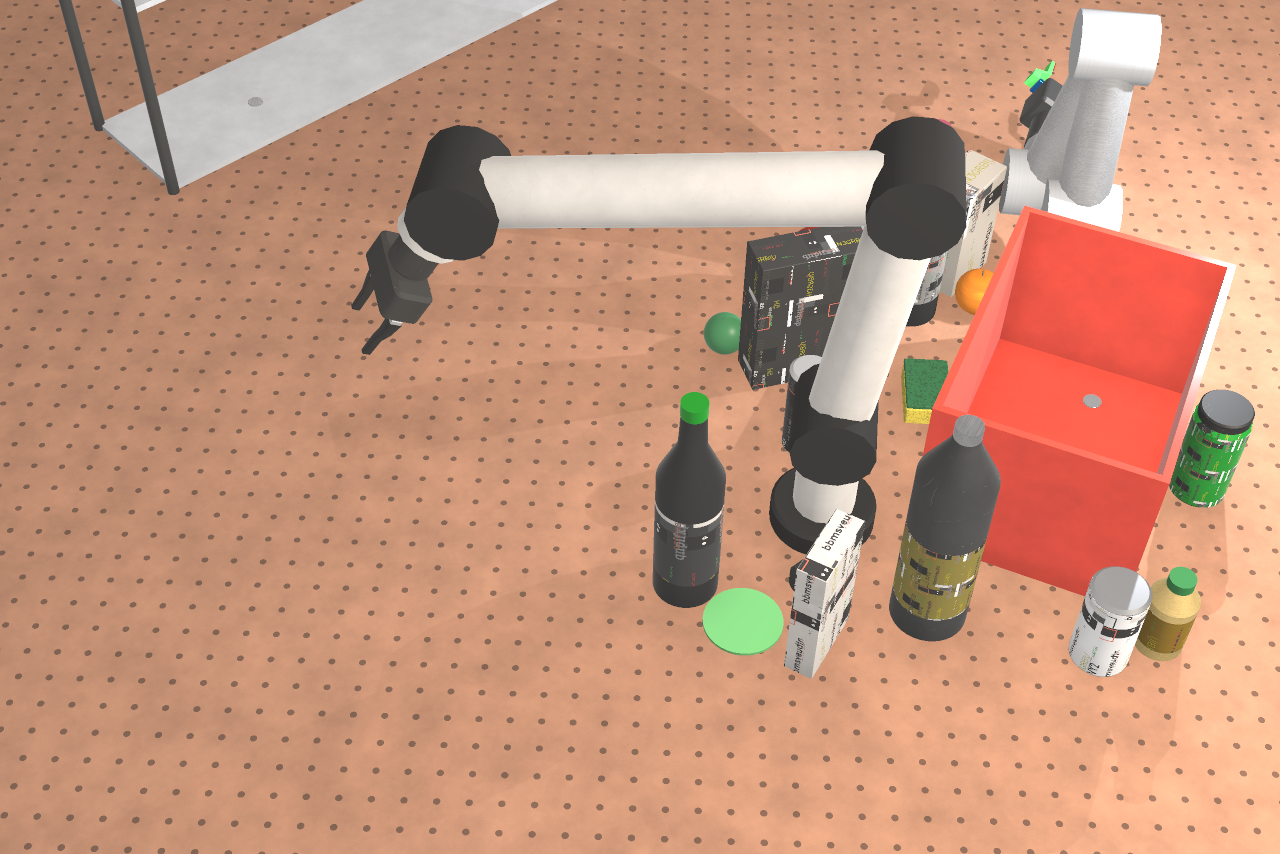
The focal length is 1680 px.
(1) Depth of the bottle at (945, 534) from the viewer?
A) 175 cm
B) 120 cm
C) 82 cm
Solution: A
(2) how far is it pixel (695, 454) to the bottle at (945, 534)
A) 27 cm
B) 125 cm
C) 59 cm
Solution: A
(3) How far into the scene is the jar at (1212, 448), counting from the camera?
A) 195 cm
B) 823 cm
C) 1691 cm
D) 401 cm
Solution: A
(4) How far away does pixel (589, 684) sit from the point where this was shot?
A) 42 cm
B) 69 cm
C) 185 cm
D) 113 cm
Solution: C
(5) Pick the farther one: the sponge at (921, 387) or the can at (1110, 621).
A) the can
B) the sponge
Solution: B
(6) What is the depth value of pixel (924, 379)?
A) 82 cm
B) 132 cm
C) 213 cm
D) 51 cm
Solution: C
